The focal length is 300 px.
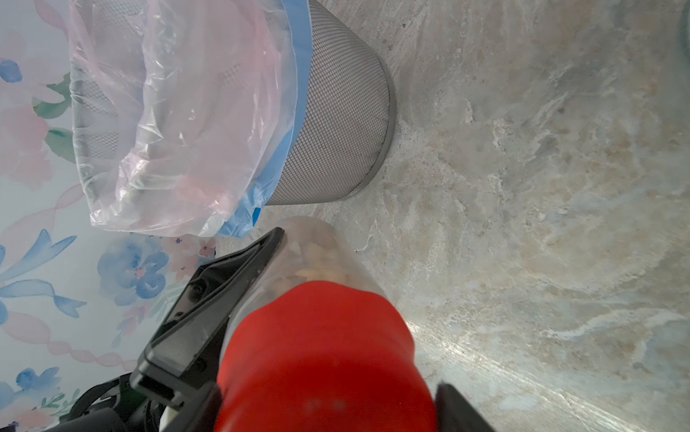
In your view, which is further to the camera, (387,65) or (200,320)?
(387,65)

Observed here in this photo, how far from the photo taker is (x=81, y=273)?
55.1cm

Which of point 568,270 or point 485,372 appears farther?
point 485,372

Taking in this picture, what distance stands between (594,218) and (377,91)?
0.794 ft

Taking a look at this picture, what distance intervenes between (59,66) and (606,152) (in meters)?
0.76

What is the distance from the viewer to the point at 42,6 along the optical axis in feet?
1.55

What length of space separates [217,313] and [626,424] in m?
0.34

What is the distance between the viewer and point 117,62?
0.33m

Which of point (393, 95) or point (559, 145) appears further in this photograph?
point (393, 95)

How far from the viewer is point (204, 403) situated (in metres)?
0.08

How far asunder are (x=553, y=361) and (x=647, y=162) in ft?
0.57

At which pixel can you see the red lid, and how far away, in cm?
[322,401], 6.9 cm

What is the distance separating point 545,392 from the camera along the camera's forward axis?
28.8 centimetres

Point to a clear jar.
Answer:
(317, 260)

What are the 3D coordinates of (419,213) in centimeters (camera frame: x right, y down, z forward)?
(8.8, -0.2, 37.0)

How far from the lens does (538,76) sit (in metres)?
0.30

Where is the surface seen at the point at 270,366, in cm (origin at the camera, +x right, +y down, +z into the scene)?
(-1.8, 3.3, 7.0)

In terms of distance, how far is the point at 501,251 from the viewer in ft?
1.03

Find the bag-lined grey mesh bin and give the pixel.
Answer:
(340, 97)

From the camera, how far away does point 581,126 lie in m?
0.28
